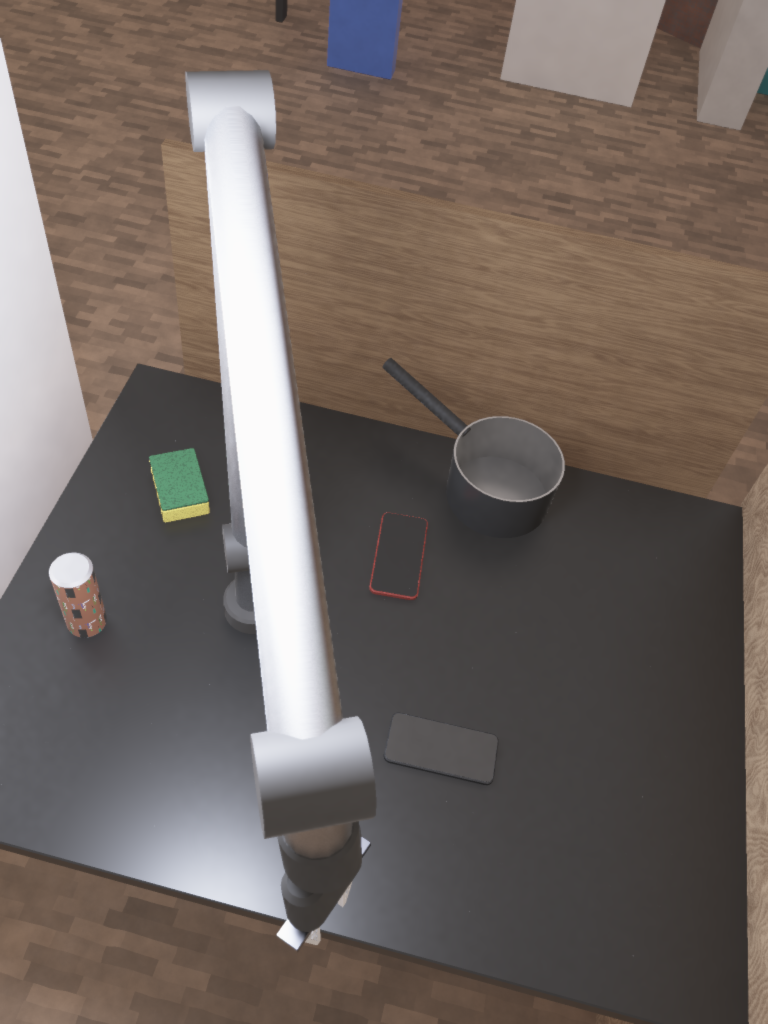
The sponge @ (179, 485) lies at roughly 1.39 m from the camera.
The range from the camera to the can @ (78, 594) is 1.17 m.
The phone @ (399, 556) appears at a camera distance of 1.38 m.
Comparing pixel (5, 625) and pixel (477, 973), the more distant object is pixel (5, 625).
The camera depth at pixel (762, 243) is 3.11 m.
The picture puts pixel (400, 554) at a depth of 1.38 m.
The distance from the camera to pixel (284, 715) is 0.57 m.
